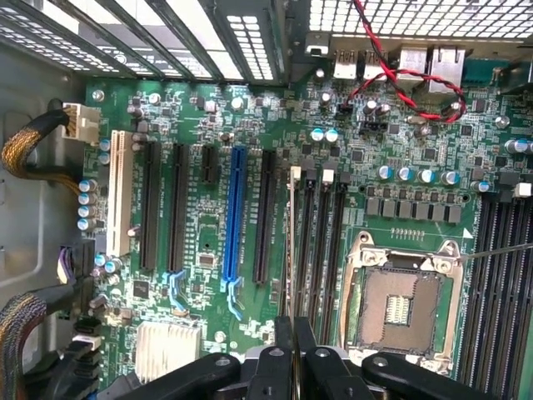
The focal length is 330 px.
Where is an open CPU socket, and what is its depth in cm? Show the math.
Location: (400, 304)
Endpoints: (343, 295), (459, 308)
Size in pixels = √((459 - 343)² + (308 - 295)²) = 117 px
Actual size ≈ 7.8 cm
Distance = focal length × actual size / size in pixels = 330 × 7.8 / 117 = 22.0 cm
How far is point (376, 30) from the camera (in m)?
0.173
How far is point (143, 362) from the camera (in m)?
0.236
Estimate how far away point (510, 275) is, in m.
0.212
